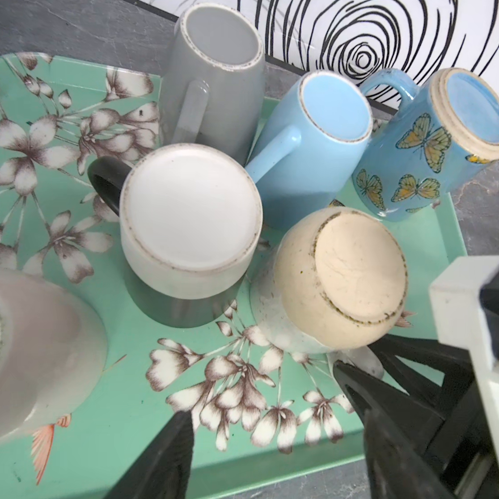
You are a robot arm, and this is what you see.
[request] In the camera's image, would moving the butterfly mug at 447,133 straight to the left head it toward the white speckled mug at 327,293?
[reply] yes
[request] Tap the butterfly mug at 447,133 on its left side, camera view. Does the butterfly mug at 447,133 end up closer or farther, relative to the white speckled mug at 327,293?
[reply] farther
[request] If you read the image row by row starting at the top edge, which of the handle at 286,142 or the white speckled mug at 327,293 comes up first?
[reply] the handle
